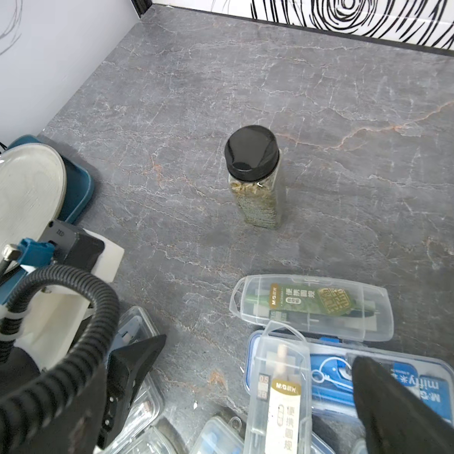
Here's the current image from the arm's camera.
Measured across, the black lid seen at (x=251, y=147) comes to 4.0cm.
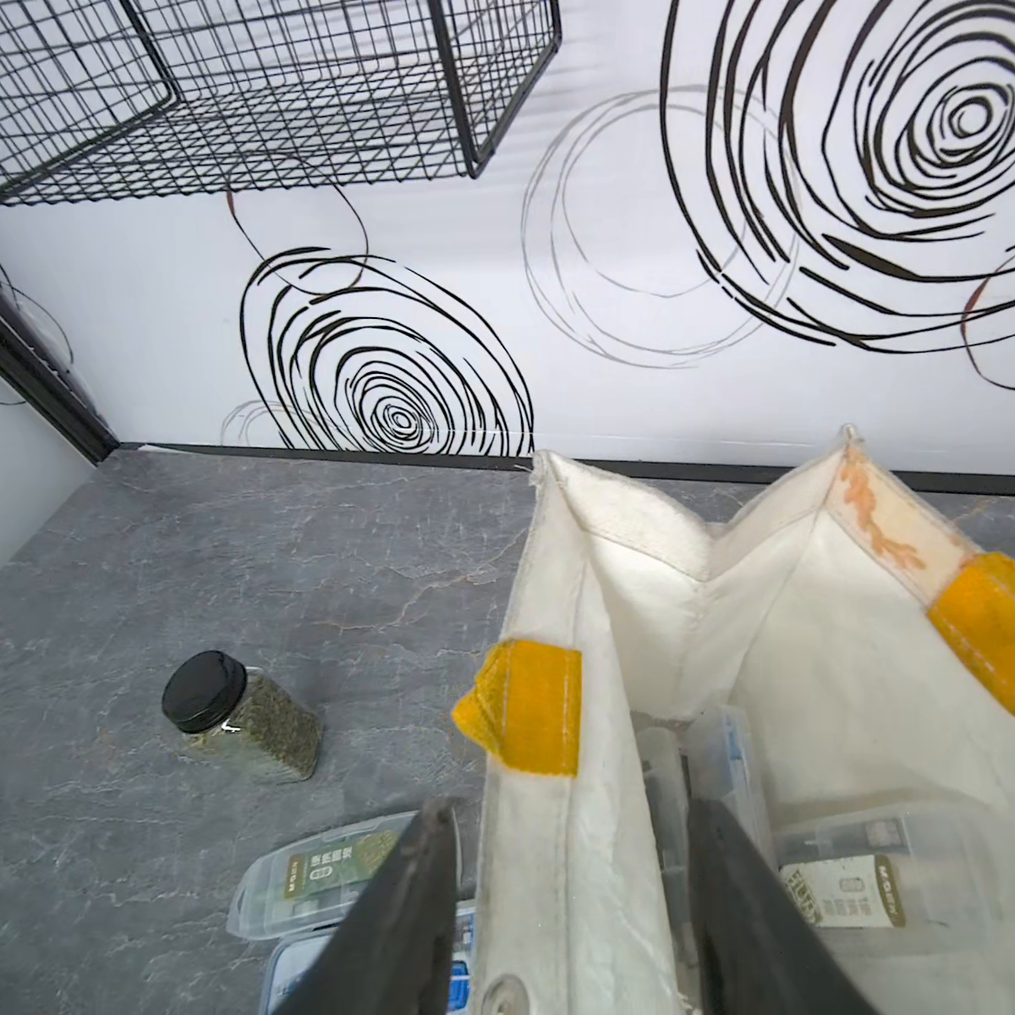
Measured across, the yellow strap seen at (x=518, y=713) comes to 4.0cm.
